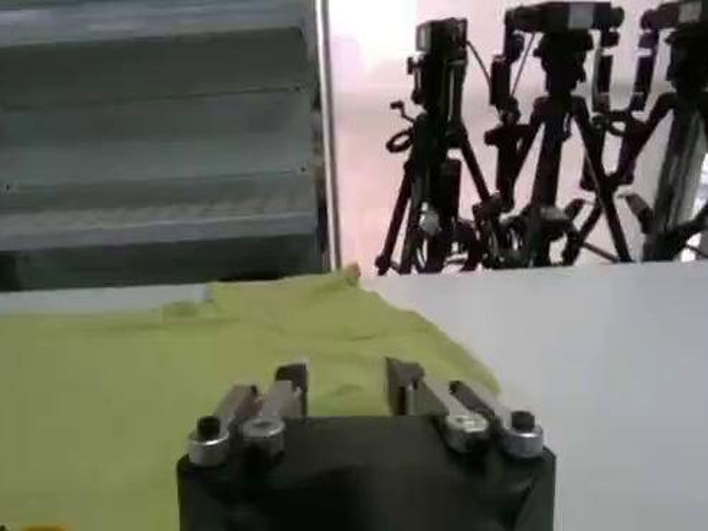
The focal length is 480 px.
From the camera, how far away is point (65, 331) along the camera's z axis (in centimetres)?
40.0

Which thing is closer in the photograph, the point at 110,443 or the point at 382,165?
the point at 110,443

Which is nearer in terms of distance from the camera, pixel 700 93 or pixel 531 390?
pixel 531 390

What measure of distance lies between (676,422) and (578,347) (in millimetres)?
84

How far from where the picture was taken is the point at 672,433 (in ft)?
0.878

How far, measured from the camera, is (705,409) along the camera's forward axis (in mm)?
286

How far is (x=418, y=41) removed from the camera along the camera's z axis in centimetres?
94.9

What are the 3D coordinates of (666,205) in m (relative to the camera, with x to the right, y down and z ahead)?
(0.682, -0.130, 1.059)

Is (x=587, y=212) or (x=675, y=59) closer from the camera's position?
(x=675, y=59)

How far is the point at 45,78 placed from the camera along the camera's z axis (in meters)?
1.140

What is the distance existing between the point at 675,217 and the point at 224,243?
1073 mm

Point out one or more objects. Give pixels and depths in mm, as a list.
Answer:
- clothes (75,391): 322 mm

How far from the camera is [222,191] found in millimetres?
1096

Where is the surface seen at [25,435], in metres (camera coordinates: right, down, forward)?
(-0.202, 0.104, 0.282)

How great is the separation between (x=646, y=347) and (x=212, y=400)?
308 millimetres

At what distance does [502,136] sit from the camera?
971 mm

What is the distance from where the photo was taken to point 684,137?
3.362 feet

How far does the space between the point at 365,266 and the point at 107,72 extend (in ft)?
2.677
